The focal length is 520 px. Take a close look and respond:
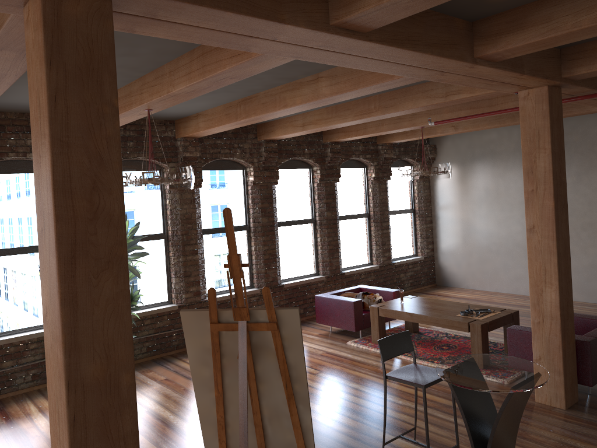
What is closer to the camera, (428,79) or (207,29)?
(207,29)

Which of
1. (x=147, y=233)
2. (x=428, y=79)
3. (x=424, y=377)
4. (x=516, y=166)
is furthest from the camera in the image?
(x=516, y=166)

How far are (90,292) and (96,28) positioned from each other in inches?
44.0

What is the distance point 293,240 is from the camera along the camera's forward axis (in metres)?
9.21

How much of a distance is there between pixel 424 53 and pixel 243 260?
18.7ft

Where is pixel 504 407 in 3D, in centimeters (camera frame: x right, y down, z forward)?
(130, 131, 326)

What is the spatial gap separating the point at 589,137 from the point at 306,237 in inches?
206

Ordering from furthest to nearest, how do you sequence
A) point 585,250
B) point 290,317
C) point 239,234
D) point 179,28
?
point 585,250, point 239,234, point 290,317, point 179,28

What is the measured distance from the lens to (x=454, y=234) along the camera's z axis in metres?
11.1

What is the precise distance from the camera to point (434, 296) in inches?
408

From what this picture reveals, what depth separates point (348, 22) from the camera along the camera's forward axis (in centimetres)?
286

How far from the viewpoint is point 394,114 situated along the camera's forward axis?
6467 mm

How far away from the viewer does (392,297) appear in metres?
8.10

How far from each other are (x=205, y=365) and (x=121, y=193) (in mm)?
1294

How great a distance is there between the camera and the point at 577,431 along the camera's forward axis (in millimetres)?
4477

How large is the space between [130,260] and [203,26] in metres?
4.36

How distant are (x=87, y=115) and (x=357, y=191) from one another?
8.43m

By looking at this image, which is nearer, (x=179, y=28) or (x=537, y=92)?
(x=179, y=28)

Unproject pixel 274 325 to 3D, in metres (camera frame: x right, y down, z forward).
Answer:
(-0.13, 0.69, 2.86)

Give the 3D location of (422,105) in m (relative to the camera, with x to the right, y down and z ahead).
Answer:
(1.43, -1.09, 5.97)

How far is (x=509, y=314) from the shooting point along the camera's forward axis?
21.2 feet

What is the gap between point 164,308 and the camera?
7.42 meters

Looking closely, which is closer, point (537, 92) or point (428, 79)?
point (428, 79)
